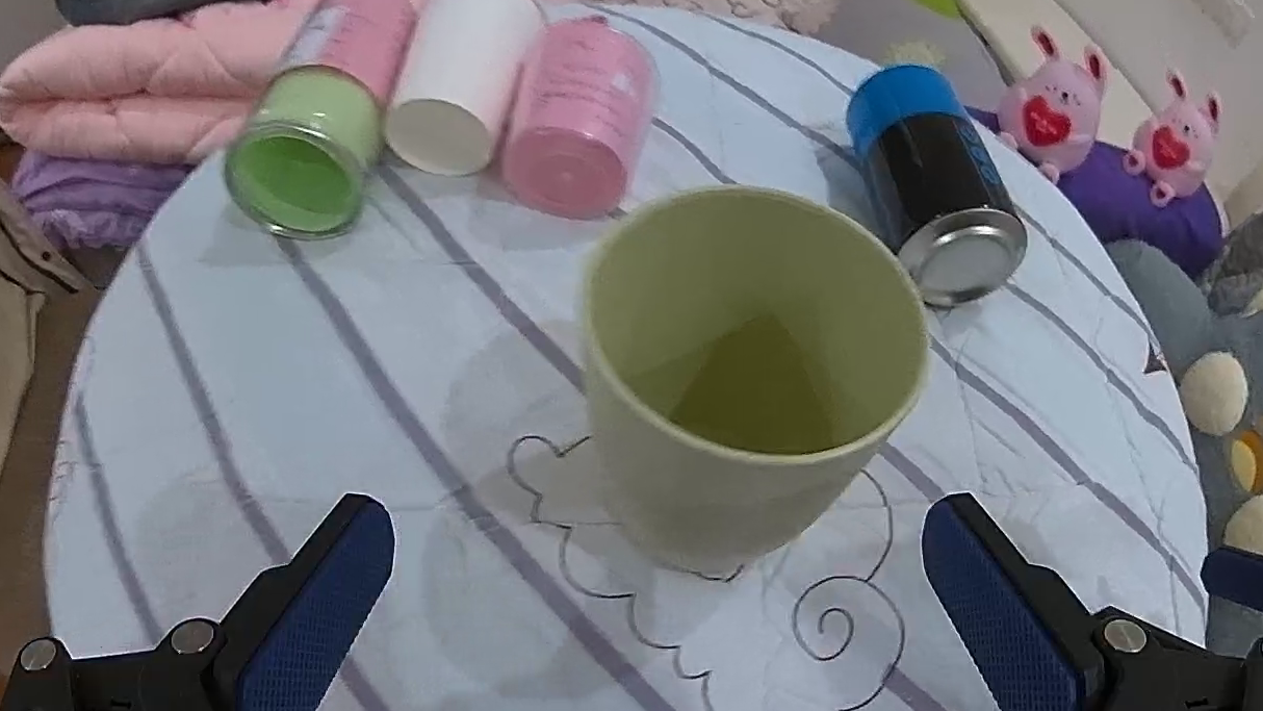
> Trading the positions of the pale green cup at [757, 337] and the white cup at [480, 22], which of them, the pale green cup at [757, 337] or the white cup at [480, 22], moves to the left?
the pale green cup
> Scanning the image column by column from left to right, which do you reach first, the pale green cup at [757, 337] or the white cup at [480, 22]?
the white cup
